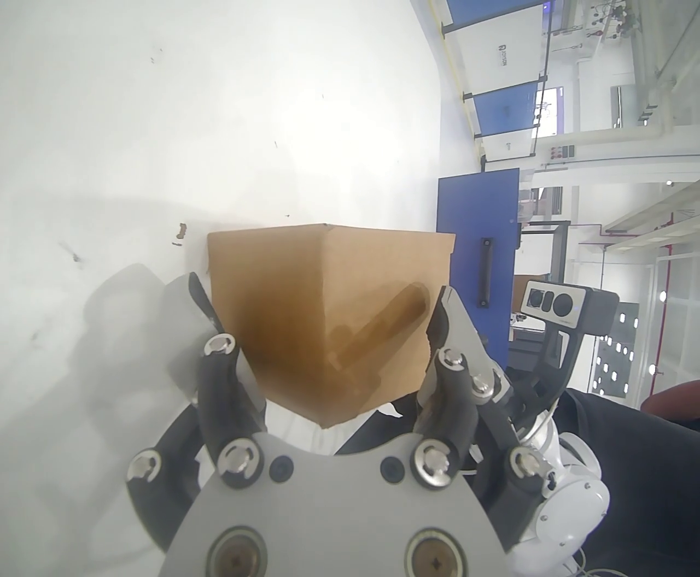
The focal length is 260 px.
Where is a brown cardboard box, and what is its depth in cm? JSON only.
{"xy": [326, 309], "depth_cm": 9.6}
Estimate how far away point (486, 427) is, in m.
0.080
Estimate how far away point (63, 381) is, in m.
0.092
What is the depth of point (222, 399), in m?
0.075
